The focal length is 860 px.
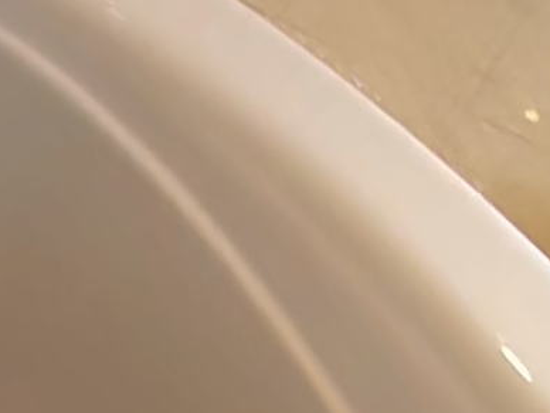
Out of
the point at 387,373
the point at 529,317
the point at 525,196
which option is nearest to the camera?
the point at 529,317

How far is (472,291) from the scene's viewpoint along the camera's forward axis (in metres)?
0.522

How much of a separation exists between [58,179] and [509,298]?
40.2 cm

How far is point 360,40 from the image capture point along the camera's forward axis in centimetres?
117.2

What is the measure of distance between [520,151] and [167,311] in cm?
52.0

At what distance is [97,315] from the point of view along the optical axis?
0.806 m

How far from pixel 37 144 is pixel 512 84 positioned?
2.260ft

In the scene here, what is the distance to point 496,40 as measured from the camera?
1.200 metres

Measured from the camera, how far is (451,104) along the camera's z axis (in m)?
1.114

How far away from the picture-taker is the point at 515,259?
0.508 metres

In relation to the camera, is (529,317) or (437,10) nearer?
(529,317)

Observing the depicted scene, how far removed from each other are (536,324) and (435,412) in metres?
0.093

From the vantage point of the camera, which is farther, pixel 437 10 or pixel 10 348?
pixel 437 10

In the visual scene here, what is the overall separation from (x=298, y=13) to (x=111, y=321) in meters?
0.584

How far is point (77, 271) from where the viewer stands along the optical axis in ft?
2.577

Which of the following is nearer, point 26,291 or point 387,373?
point 387,373

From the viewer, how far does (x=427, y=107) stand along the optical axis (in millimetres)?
1098

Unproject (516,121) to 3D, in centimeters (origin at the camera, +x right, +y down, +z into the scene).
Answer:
(31.5, -11.1, 111.5)

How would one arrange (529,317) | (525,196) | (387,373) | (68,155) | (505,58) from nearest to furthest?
(529,317)
(387,373)
(68,155)
(525,196)
(505,58)

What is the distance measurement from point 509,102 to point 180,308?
1.817 ft

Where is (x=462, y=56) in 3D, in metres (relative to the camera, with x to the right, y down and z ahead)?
(0.260, -0.208, 1.182)

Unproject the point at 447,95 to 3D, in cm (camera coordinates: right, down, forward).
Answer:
(22.6, -14.5, 112.3)

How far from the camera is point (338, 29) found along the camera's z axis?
3.930ft
